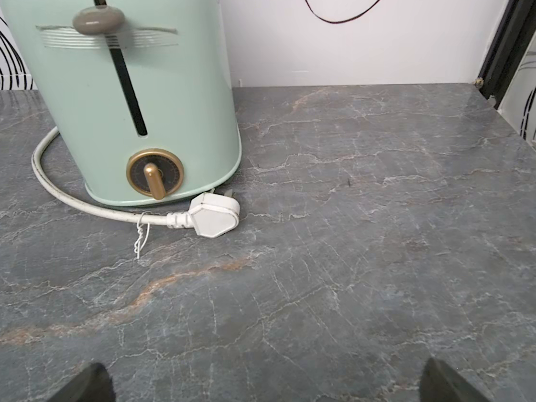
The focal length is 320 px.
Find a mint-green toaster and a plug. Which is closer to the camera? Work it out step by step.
Mint-green toaster: at (112, 17), depth ≈ 15.7 cm
Plug: at (214, 210), depth ≈ 23.2 cm
Comparison: 15.7 < 23.2
Closer: mint-green toaster
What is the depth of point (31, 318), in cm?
20.9
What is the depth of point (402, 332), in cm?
19.5
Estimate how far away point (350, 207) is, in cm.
26.9
